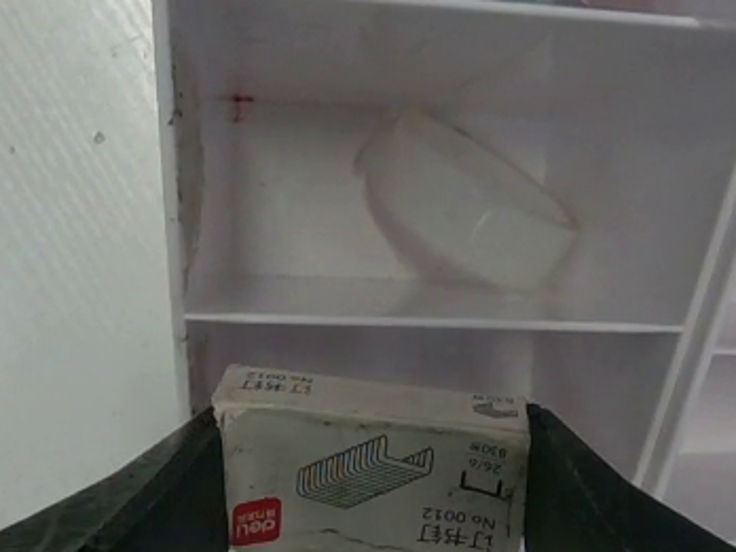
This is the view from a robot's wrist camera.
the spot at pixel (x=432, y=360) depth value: 0.24 metres
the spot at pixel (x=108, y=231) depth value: 0.23 metres
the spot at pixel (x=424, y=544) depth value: 0.14 metres
